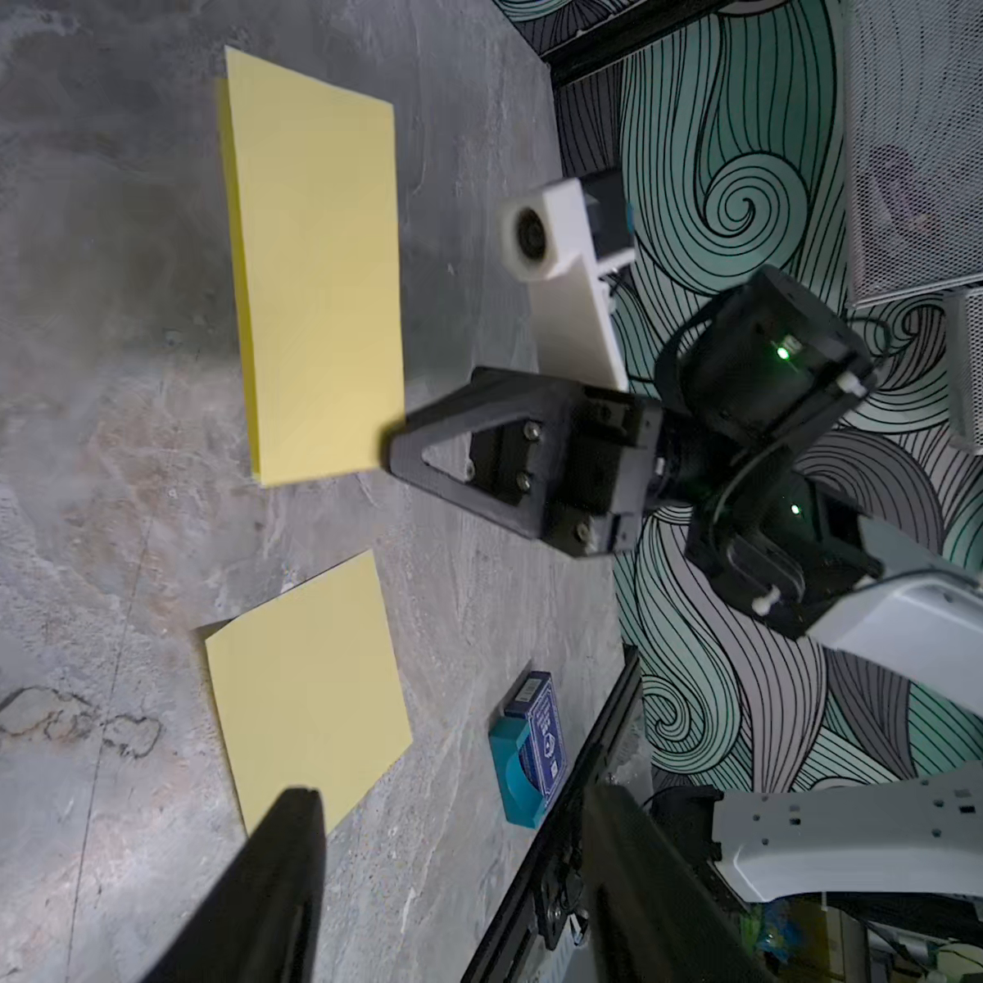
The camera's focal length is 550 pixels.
From the fingertips, the distance to the paper at 308,134 comes to 196 mm.
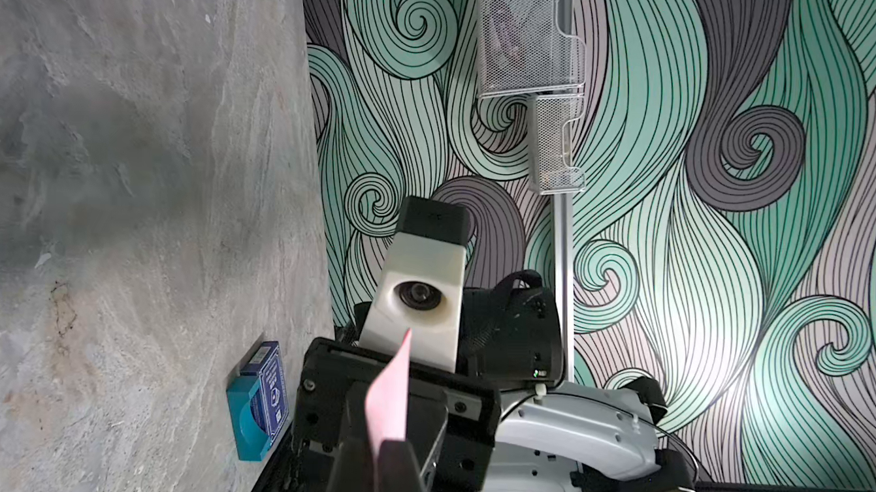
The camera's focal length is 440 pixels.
From the fingertips, the distance to the small blue box at 258,390 comes to 398 mm.
